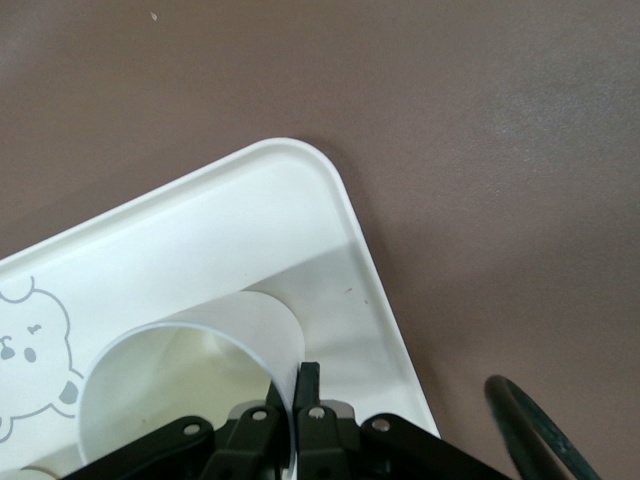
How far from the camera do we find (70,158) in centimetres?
22.7

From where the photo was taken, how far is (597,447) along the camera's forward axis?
0.190m

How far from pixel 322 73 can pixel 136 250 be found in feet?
0.466

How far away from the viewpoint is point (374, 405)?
0.205m

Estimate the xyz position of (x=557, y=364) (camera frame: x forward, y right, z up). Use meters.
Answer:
(0.190, 0.116, -0.061)

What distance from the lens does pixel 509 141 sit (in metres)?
0.184

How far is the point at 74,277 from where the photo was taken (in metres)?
0.230

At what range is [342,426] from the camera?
117 millimetres

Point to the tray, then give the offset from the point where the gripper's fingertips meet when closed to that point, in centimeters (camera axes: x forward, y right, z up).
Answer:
(200, 251), offset (5.0, -5.6, 5.4)

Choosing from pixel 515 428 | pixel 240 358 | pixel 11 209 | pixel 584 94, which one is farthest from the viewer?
pixel 11 209

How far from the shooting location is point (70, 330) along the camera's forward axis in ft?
0.773

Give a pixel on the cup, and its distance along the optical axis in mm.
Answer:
(191, 371), 199 mm

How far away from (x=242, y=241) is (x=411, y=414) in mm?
128

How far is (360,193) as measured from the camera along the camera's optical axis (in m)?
0.199

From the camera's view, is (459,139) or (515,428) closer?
(515,428)

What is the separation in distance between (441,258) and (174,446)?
144mm

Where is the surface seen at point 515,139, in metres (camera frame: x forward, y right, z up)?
(0.183, 0.092, 0.049)

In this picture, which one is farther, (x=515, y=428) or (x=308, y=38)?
(x=308, y=38)

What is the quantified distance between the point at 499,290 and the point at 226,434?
0.470ft
